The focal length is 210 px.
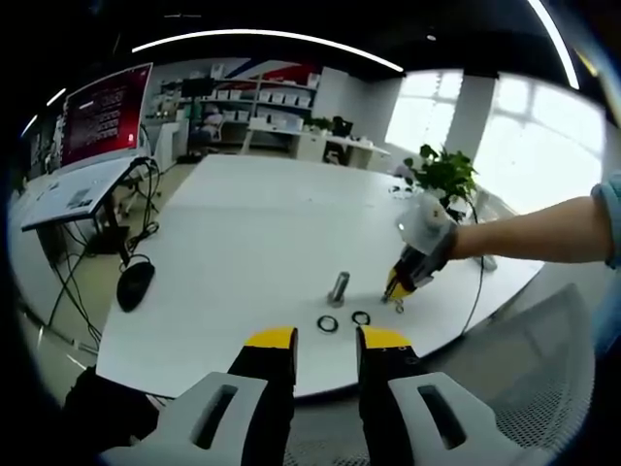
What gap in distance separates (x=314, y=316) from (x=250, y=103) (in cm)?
513.3

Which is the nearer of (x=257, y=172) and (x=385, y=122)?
(x=257, y=172)

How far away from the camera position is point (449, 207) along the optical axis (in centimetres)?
94.4

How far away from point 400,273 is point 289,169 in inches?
32.11

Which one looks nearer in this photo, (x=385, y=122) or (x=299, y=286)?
(x=299, y=286)

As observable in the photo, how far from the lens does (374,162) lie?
3187mm

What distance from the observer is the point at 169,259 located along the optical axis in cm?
33.9

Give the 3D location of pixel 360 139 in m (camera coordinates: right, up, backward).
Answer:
(0.695, 1.769, -3.450)

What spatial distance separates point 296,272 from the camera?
40.6 cm

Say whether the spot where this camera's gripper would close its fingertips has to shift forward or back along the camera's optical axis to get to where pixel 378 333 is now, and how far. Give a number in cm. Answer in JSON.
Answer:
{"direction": "back", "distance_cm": 3.1}

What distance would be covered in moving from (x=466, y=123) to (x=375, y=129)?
2436 mm

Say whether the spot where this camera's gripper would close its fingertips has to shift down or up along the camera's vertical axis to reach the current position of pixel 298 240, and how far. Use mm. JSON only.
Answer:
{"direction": "up", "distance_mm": 40}

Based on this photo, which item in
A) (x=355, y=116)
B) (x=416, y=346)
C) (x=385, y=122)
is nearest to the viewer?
(x=416, y=346)

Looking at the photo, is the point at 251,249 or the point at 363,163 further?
the point at 363,163

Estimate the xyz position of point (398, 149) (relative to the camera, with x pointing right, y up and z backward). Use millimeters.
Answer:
(1401, 1586, -3401)

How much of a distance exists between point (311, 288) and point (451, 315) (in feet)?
1.064

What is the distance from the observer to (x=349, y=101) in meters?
4.451

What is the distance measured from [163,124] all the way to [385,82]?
455.2cm

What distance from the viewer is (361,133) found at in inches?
181.43

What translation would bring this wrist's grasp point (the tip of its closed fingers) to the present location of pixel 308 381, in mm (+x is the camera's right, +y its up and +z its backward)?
(-17, -147, -106)

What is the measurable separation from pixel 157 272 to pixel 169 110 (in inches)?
169.28

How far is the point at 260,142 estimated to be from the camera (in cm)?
421.3

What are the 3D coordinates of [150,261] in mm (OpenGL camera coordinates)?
(-359, -54, -317)

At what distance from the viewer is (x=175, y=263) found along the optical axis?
1.102ft

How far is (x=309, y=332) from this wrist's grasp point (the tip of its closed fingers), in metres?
0.203

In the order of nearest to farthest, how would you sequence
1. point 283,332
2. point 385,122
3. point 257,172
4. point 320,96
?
1. point 283,332
2. point 257,172
3. point 385,122
4. point 320,96

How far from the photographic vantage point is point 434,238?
10.06 inches
